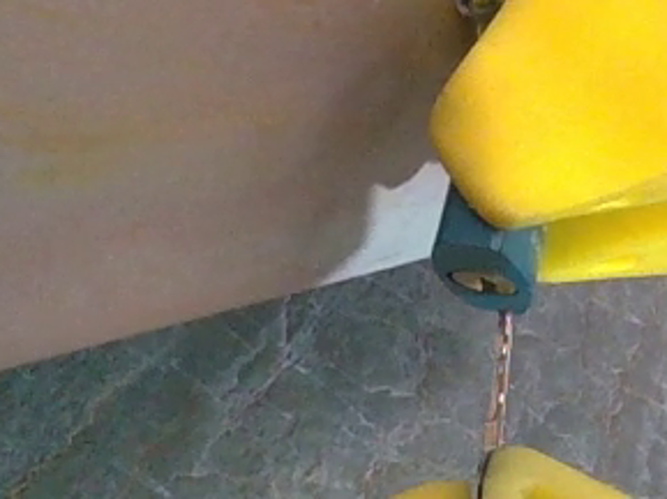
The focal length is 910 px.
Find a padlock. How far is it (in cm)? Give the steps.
Location: (490, 252)
Opposite edges: (438, 234), (536, 280)
Size in the image = √((536 − 438)² + (280 − 234)²) = 108 px
Real size ≈ 1.2 cm
Depth = focal length × real size / size in the image = 910 × 1.2 / 108 = 10.1 cm
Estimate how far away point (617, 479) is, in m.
0.231
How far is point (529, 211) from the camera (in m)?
0.097
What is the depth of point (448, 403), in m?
0.217
